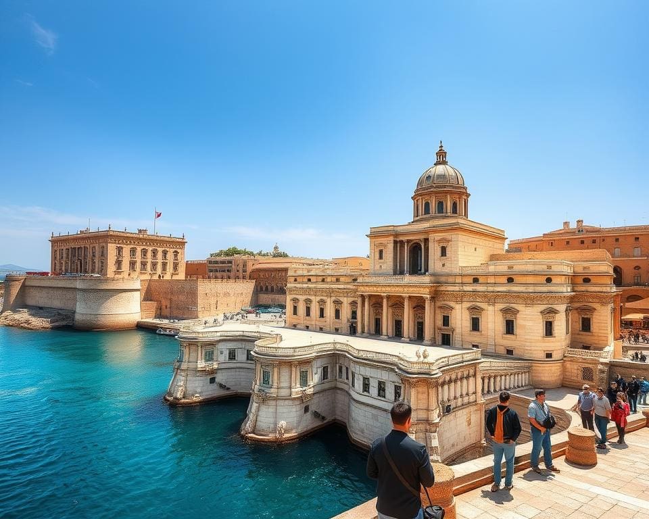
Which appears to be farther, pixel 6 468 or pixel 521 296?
pixel 521 296

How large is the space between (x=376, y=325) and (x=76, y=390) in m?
32.0

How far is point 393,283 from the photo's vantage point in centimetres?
4088

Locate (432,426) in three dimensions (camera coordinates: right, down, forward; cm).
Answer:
(658, 1018, 2361)

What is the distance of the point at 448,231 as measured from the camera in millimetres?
39906

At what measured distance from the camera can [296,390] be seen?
95.7 feet

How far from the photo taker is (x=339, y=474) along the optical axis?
2461 cm

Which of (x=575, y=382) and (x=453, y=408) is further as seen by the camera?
(x=575, y=382)

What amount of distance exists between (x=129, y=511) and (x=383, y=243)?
33.7 meters

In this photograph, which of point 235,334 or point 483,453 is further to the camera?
point 235,334

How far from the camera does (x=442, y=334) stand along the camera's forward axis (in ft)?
129

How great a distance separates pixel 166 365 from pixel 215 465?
1053 inches

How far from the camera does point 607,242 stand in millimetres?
63875

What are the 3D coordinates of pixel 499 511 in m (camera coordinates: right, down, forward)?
(3.90, 5.64, 8.63)

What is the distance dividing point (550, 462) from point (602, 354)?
1079 inches

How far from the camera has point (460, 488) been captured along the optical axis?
934 centimetres

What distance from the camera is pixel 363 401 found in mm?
27672

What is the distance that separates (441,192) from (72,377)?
156 feet

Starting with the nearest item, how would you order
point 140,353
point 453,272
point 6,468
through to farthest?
point 6,468
point 453,272
point 140,353

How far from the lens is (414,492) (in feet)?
18.0

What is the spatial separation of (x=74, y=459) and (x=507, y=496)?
91.4 feet

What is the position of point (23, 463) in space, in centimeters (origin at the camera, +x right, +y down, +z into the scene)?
(-1955, 1327, 2509)

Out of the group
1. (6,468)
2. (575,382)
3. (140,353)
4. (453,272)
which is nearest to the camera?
(6,468)
